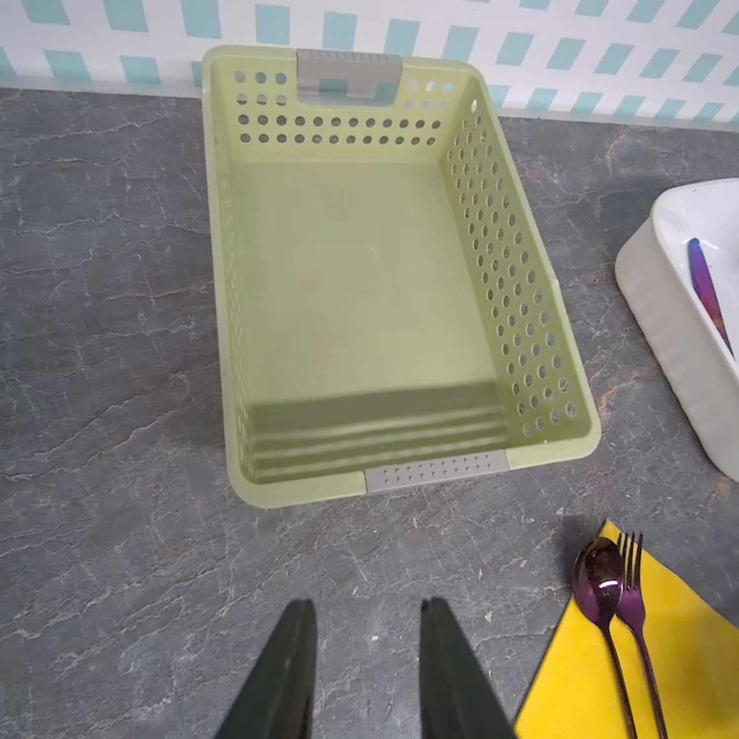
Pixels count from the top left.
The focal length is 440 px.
1. Would the spoon near (598, 564) sit on the left once the photo is rotated through 180 degrees?
yes
2. When adding a border on one side to centre the spoon near (598, 564), which side is left without a border, left or right?
left
